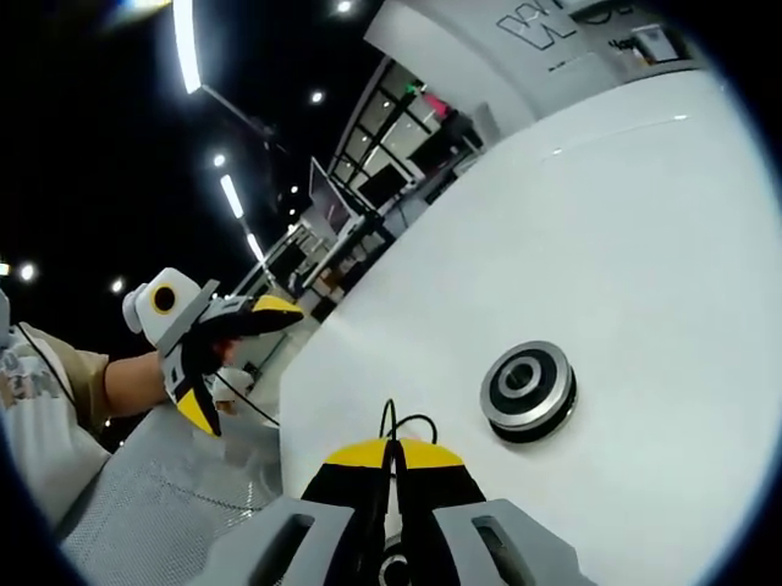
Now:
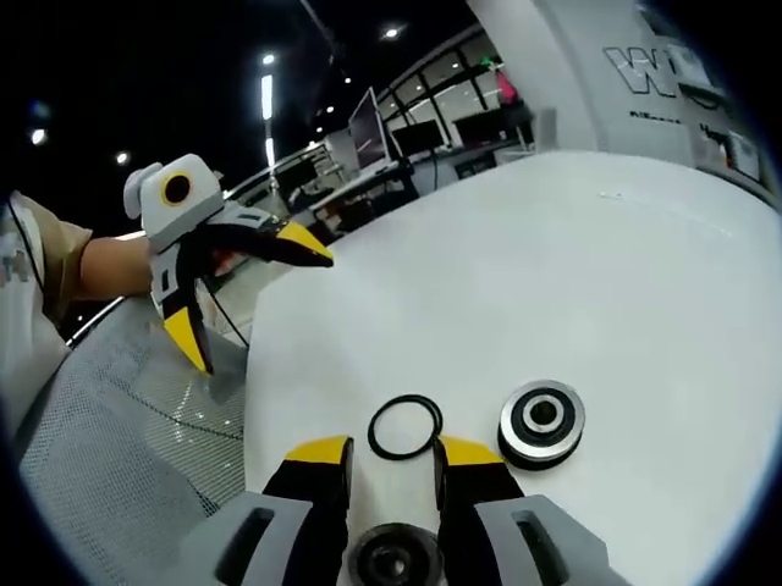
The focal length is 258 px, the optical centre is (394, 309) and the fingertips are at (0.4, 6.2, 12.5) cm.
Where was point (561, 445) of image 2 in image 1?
[547, 402]
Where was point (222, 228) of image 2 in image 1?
[213, 322]
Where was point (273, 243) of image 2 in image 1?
[253, 318]
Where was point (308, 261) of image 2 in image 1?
[286, 322]
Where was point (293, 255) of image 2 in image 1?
[272, 322]
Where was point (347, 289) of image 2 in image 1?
[351, 344]
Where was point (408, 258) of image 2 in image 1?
[394, 296]
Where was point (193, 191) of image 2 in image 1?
[178, 296]
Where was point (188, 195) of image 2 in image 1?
[176, 302]
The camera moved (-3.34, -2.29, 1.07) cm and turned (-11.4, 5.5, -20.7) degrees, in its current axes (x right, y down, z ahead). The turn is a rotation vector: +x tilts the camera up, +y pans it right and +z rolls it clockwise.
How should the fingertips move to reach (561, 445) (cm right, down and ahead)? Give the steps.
Same point in image 1: (547, 402)
Lens distortion: too large to triangulate
Depth by eye ~ 8.1 cm
Right of the camera ~ 7.0 cm
Down from the camera ~ 5.7 cm
From the fingertips = (right, down, depth) - fingertips = (7.0, 5.7, 8.1) - (0.4, 6.2, 12.5) = (6.6, -0.5, -4.4) cm
Between the fingers? no
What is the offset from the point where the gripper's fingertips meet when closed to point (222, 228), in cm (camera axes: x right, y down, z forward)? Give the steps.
Same point in image 1: (213, 322)
Lens distortion: too large to triangulate
Depth by eye ~ 16.5 cm
Right of the camera ~ -13.7 cm
Down from the camera ~ -6.4 cm
From the fingertips = (right, down, depth) - fingertips = (-13.7, -6.4, 16.5) - (0.4, 6.2, 12.5) = (-14.1, -12.6, 4.0) cm
Between the fingers? no
